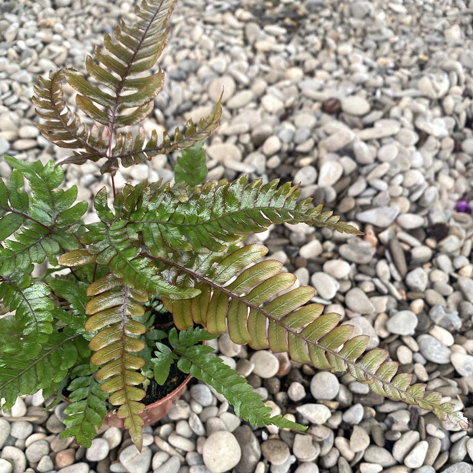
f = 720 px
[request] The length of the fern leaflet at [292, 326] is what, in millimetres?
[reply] about 186 millimeters
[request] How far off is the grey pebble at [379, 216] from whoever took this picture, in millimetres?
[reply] about 633 millimeters
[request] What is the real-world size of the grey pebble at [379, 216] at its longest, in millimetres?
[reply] about 37 millimeters
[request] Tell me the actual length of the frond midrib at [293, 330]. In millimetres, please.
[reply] about 188 millimeters
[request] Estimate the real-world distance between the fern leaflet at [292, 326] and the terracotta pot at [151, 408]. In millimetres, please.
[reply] about 126 millimeters
